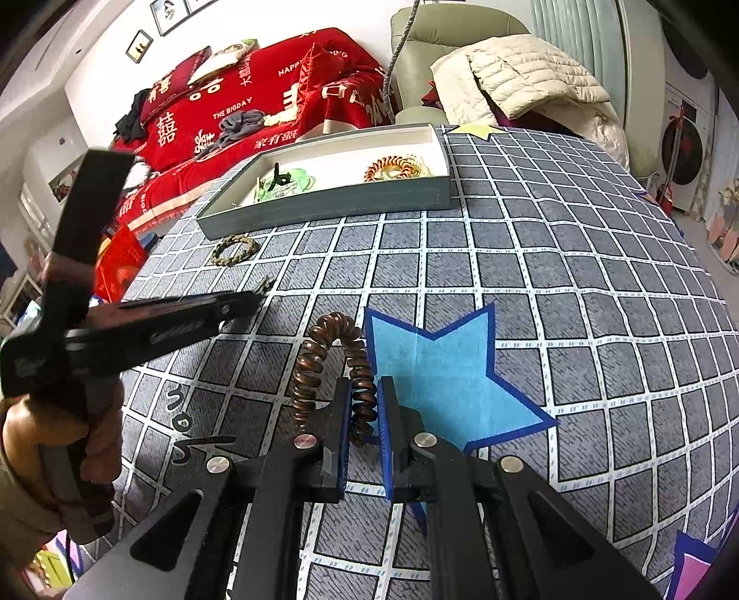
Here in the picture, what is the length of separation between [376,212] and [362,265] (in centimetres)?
7.5

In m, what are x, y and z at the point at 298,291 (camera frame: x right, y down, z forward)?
(-0.049, -0.018, 0.216)

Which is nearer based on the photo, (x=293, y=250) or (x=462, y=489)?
(x=462, y=489)

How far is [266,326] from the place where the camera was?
201 mm

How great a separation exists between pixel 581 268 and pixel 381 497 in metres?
0.214

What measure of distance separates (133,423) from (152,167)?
2343 mm

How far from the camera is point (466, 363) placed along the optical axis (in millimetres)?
153

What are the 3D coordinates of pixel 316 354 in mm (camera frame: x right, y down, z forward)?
(-18, 16, 113)

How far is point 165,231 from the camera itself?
1.381 metres

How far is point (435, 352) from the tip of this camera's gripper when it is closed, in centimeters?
5.5

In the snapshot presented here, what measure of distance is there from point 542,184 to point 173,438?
42.8 cm

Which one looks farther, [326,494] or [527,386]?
[527,386]

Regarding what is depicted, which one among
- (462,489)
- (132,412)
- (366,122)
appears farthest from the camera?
(366,122)

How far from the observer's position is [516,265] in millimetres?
189

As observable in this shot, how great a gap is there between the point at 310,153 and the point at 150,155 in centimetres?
215.0

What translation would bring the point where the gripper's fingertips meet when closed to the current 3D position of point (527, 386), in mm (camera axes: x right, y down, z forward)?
(91, 3, 6)

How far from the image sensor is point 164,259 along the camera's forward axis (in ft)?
1.051

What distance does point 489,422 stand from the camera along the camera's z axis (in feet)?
0.423

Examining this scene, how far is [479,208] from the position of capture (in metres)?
0.241

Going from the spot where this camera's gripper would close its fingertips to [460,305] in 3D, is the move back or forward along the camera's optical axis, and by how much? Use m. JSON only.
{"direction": "forward", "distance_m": 0.049}

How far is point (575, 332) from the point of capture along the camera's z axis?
14.5cm

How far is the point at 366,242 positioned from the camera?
0.238 m

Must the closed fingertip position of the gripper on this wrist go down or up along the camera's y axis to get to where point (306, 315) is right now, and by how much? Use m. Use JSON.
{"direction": "up", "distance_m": 0.037}

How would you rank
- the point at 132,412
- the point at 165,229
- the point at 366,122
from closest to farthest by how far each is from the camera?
the point at 132,412 → the point at 366,122 → the point at 165,229

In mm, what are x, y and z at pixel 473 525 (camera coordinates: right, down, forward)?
(23, 44, 44)

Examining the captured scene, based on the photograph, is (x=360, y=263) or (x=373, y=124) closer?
(x=360, y=263)

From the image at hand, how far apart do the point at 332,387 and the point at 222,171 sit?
129.1 cm
